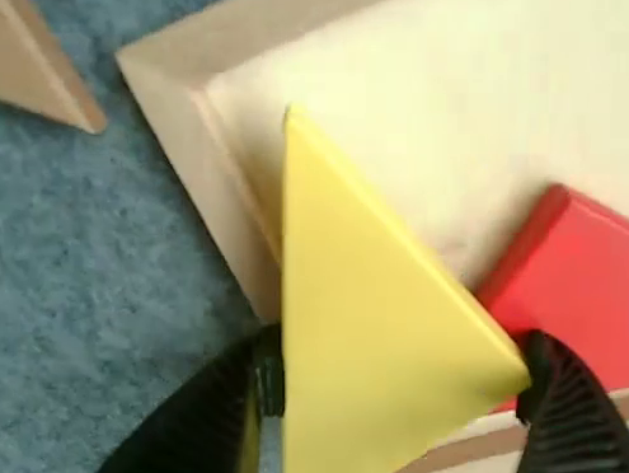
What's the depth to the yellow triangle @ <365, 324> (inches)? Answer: 4.2 inches
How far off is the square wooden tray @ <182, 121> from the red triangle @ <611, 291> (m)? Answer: 0.091 metres
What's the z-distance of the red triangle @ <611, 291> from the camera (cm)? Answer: 11.5 centimetres
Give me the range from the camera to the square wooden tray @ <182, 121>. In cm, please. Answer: 10.5 centimetres
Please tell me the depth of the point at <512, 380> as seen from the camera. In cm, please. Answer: 10.8 centimetres
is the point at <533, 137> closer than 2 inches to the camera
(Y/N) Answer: N
